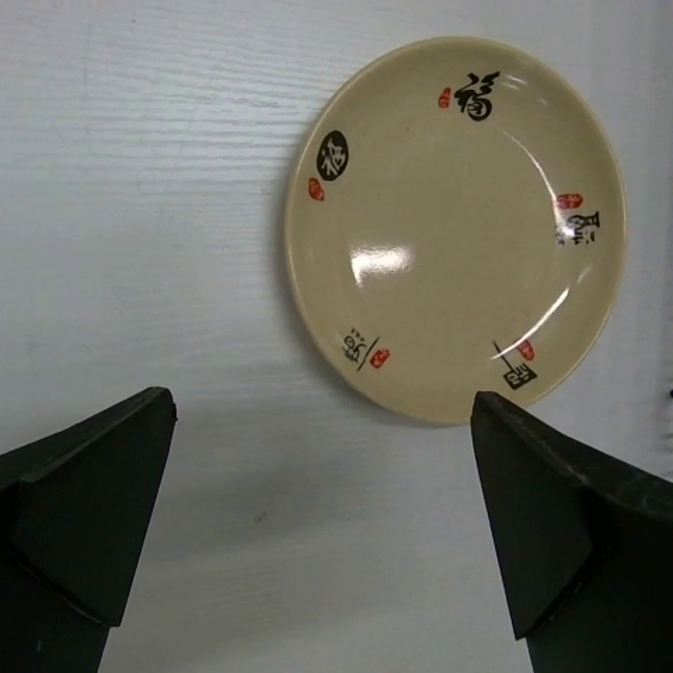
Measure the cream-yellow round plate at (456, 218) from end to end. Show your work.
Physical size: about 15.2 cm
Edge pixels: (454, 38), (454, 422)
Apparent size = 422 - 38 = 384 px
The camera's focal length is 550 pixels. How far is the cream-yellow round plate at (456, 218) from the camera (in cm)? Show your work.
Distance from the camera = focal length * physical size / apparent size = 550 * 15.2 / 384 = 21.8 cm
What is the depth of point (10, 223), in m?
0.188
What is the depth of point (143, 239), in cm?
20.0
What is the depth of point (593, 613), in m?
0.077
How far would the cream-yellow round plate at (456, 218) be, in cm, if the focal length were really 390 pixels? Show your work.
Distance from the camera = focal length * physical size / apparent size = 390 * 15.2 / 384 = 15.4 cm
